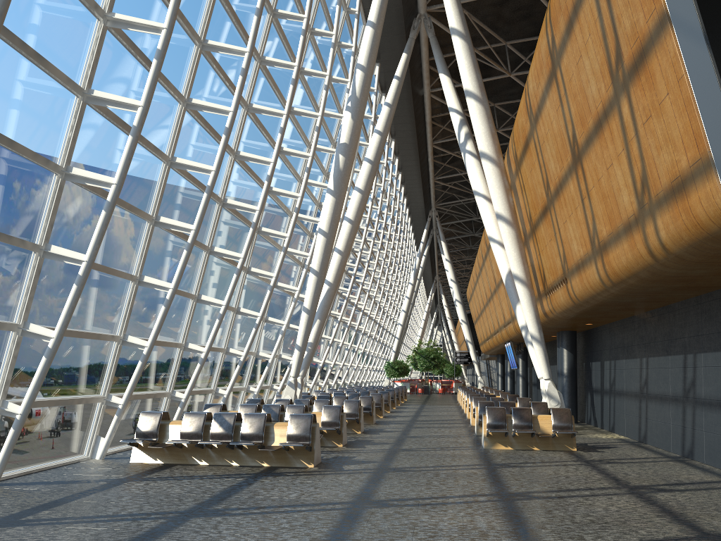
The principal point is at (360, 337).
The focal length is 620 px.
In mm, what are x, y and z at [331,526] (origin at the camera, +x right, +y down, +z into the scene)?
(-292, 1932, 6363)

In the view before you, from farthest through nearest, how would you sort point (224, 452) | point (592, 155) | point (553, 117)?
point (553, 117) → point (224, 452) → point (592, 155)

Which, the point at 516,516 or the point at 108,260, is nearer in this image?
the point at 516,516

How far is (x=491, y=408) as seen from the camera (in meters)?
13.4

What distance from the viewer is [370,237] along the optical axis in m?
34.6

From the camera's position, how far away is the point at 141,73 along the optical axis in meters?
9.88

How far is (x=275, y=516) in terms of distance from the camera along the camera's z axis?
6781mm

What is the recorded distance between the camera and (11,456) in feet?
30.0

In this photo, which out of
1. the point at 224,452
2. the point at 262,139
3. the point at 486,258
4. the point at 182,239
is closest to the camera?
the point at 224,452

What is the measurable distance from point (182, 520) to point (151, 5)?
7898 mm

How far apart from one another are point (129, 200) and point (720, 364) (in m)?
10.3

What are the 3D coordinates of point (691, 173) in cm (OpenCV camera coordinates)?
(363, -180, 682)

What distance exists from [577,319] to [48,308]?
12.6m

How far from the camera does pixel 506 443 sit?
13138 mm

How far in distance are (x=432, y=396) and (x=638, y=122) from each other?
119 ft

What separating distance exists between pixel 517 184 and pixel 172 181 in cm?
921

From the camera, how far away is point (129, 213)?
10547 mm

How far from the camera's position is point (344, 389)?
28.7 metres

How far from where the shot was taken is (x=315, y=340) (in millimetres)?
19605

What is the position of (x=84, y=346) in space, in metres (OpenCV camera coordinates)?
(-4.56, 0.14, 10.26)

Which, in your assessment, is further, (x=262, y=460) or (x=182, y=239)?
(x=182, y=239)

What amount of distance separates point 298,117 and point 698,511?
14.6 meters

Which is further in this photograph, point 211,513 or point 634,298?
point 634,298
